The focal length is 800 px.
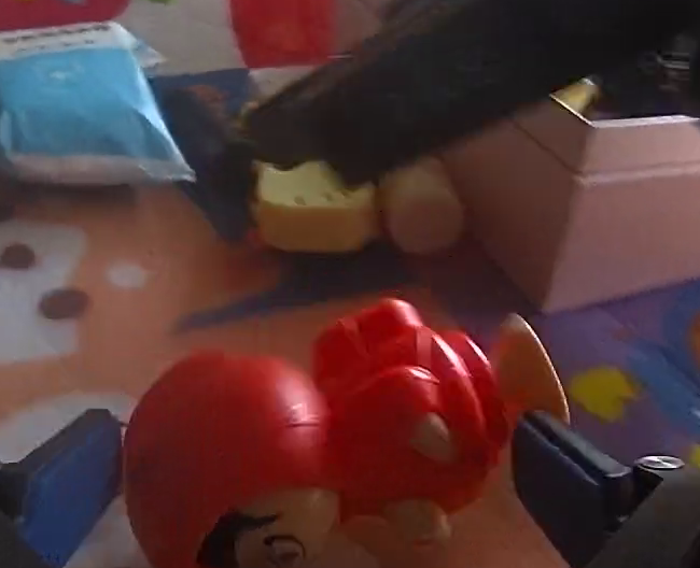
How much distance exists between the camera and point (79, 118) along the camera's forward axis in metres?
0.28

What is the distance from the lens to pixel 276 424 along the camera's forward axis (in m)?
0.13

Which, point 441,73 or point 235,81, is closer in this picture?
point 441,73

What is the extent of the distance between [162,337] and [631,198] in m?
0.15

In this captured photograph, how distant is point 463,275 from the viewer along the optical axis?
0.28 meters

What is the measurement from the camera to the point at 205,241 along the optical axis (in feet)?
0.92

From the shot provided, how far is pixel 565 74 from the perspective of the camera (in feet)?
0.35

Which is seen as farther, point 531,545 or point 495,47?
point 531,545

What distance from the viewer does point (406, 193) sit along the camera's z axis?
11.00 inches

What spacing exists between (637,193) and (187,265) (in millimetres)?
149

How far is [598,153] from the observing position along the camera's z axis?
0.23 meters

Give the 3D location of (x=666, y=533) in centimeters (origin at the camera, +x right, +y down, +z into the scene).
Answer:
(3.7, 2.9, 8.5)

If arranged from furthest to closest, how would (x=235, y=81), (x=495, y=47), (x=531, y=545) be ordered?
(x=235, y=81), (x=531, y=545), (x=495, y=47)

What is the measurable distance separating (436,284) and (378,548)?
0.11 meters

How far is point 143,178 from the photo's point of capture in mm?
292

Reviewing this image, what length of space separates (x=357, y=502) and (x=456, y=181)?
180mm

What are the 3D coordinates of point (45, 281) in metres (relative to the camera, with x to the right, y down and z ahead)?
(-0.101, 0.000, 0.255)

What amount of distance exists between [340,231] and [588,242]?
80mm

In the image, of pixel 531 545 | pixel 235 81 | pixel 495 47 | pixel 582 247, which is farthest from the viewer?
pixel 235 81

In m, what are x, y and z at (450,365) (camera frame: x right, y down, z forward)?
(0.018, 0.014, 0.142)

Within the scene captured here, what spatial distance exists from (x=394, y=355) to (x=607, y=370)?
12.5cm

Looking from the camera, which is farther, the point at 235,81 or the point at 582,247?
the point at 235,81

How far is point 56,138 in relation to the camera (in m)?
0.27
